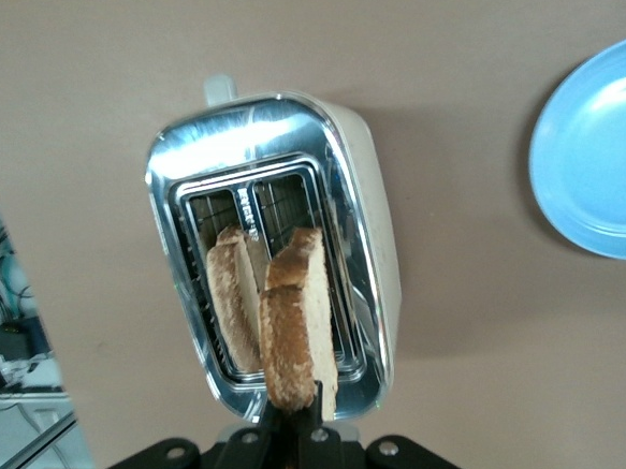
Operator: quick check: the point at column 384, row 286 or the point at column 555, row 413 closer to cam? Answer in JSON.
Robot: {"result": "point at column 384, row 286"}
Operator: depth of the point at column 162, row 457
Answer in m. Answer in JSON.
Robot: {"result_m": 0.105}
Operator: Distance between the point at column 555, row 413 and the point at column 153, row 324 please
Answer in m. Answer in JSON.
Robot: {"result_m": 0.510}
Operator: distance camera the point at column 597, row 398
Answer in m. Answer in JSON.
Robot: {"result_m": 0.445}
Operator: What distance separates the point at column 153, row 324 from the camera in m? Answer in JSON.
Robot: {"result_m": 0.560}
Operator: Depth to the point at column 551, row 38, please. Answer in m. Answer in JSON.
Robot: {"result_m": 0.378}
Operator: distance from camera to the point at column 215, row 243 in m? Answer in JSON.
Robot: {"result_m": 0.313}
